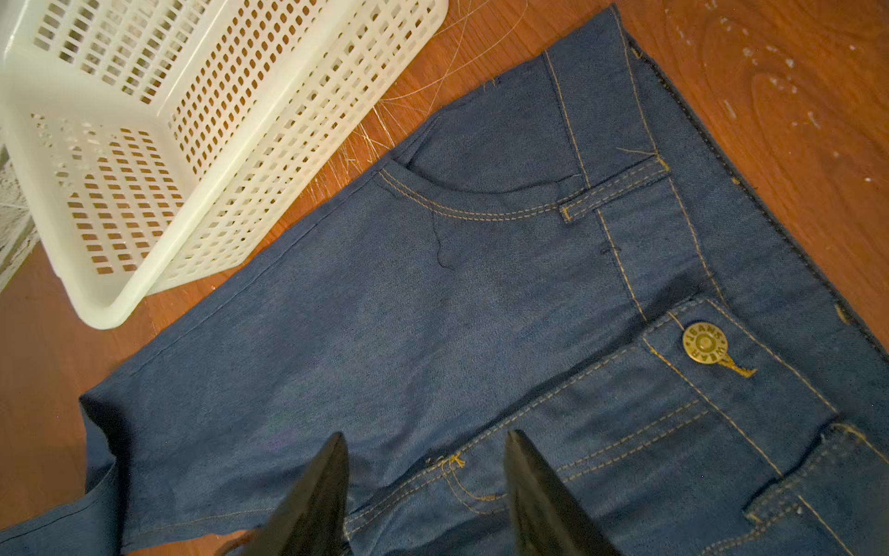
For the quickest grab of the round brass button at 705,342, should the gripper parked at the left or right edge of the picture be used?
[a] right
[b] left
[a] right
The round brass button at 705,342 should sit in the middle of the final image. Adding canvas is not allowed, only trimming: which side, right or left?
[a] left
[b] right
[a] left
